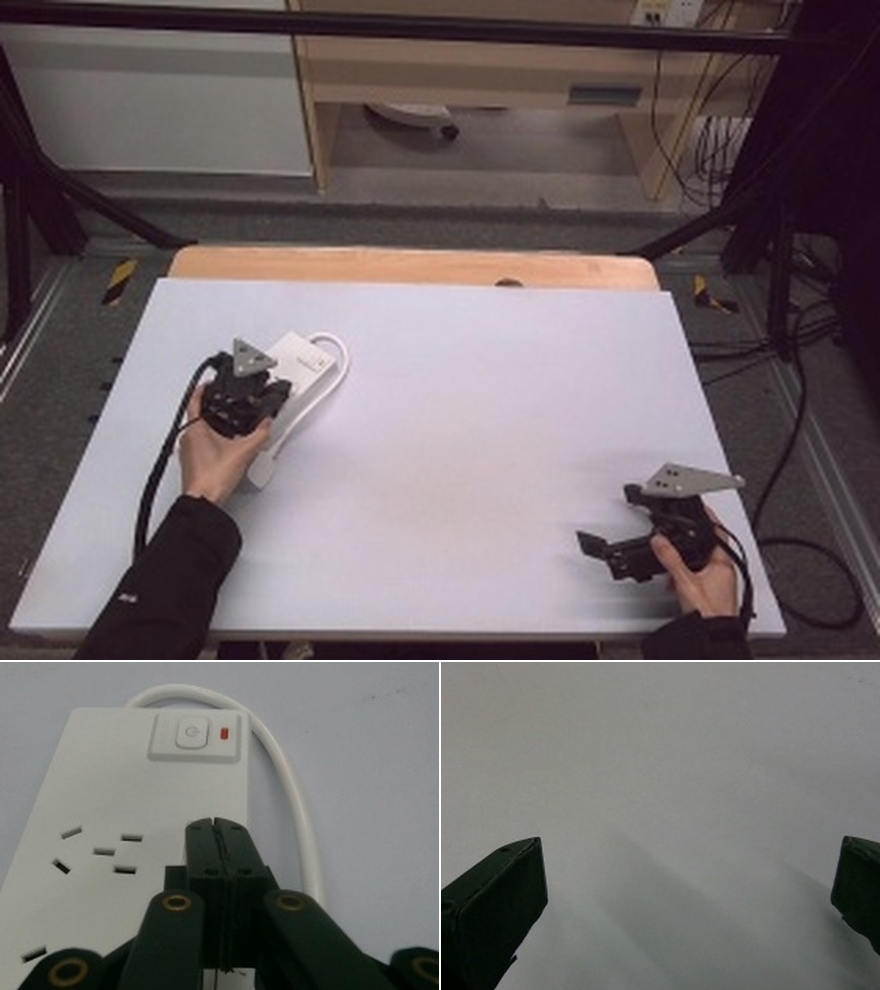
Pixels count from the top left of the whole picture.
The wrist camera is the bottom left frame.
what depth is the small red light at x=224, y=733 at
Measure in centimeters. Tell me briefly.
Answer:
From the viewpoint of this photo, the small red light at x=224, y=733 is 15 centimeters away.
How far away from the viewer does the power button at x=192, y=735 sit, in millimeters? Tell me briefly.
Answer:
Seen from the camera, the power button at x=192, y=735 lies at a depth of 146 millimeters.
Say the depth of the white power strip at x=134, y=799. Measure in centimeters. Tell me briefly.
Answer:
The range from the camera to the white power strip at x=134, y=799 is 13 centimeters.
